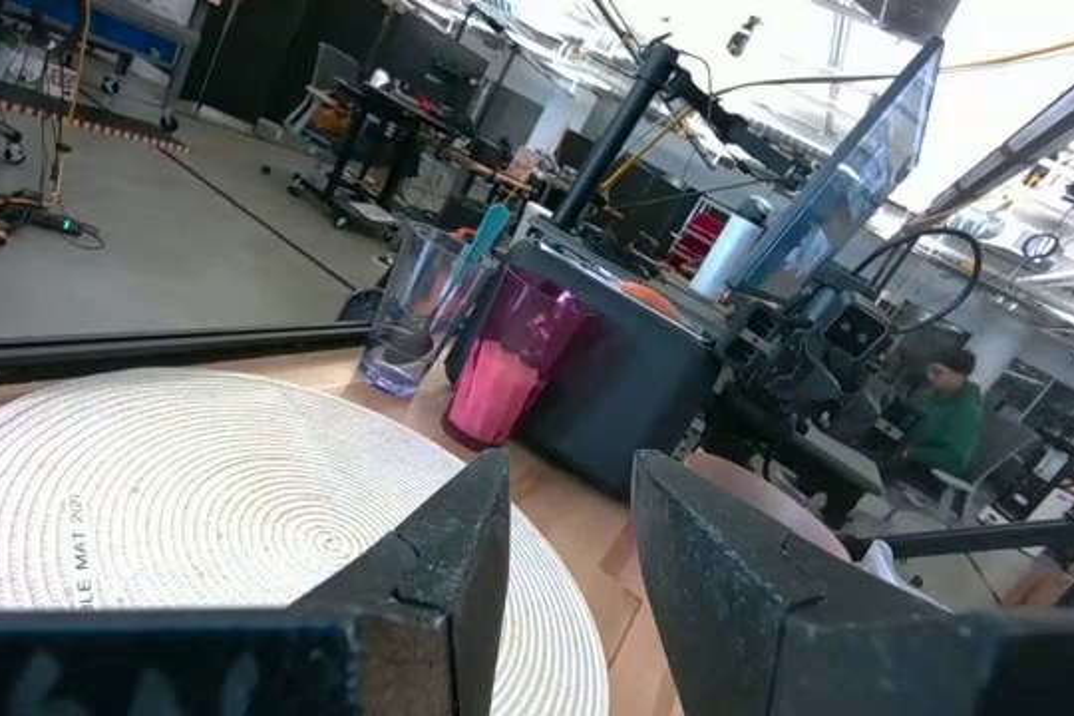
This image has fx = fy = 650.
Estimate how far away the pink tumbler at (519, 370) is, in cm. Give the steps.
Physical span ~ 7.4 cm
Endpoints: (473, 347), (546, 383)
Span in pixels = sqrt((546 - 473)**2 + (383 - 347)**2) = 81 px
Depth = focal length * physical span / span in pixels = 650 * 7.4 / 81 = 59.4 cm
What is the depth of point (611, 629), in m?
0.44
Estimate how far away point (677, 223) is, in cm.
472.4
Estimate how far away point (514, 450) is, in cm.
62.0
